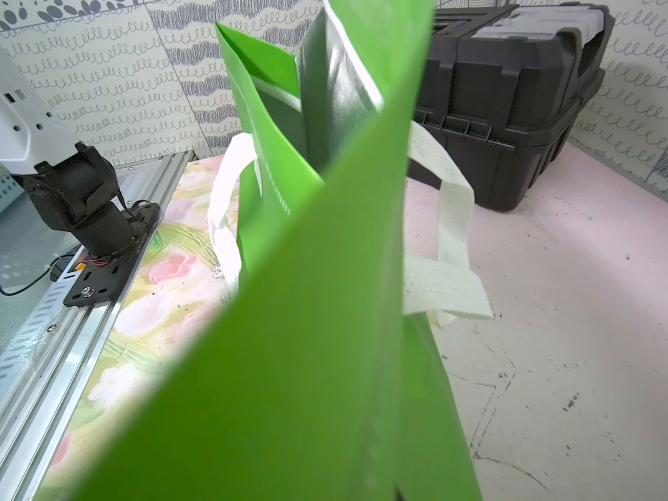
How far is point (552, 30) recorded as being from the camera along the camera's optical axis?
0.889ft

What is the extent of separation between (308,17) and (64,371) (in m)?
0.646

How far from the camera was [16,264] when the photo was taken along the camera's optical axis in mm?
465

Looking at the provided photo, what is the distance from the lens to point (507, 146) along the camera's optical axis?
0.297 meters

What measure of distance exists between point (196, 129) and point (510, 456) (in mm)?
741

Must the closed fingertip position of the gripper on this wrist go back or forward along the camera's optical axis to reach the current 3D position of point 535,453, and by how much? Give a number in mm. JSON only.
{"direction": "forward", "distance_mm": 111}

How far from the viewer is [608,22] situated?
305mm

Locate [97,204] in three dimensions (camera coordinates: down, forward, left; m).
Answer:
(-0.057, 0.381, 0.318)

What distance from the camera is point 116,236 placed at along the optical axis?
417mm

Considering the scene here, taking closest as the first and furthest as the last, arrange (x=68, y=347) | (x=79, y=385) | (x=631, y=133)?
(x=79, y=385), (x=68, y=347), (x=631, y=133)

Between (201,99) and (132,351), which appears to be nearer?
(132,351)

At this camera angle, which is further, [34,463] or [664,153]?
[664,153]

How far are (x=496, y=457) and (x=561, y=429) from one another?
0.182 ft

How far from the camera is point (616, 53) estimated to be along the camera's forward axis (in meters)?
0.392

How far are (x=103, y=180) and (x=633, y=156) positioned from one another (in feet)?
2.469

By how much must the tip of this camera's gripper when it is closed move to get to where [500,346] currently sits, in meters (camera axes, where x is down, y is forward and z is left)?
(0.035, 0.165, -0.154)

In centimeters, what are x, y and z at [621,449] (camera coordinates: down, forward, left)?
(13.4, 20.0, -20.7)

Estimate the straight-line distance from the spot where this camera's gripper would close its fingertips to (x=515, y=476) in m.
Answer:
0.194

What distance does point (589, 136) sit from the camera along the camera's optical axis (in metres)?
0.458

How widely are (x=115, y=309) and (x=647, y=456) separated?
0.540 m

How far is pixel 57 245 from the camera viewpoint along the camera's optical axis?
19.14 inches

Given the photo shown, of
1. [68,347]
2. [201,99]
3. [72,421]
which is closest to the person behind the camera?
[72,421]

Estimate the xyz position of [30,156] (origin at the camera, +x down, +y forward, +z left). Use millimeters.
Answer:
(-98, 316, 338)

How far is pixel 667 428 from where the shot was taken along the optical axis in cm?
20.3

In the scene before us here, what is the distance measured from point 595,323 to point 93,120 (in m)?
0.900

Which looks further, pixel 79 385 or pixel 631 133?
pixel 631 133

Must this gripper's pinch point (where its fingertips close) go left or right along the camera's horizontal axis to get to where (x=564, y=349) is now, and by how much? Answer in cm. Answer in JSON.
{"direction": "right", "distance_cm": 20.6}
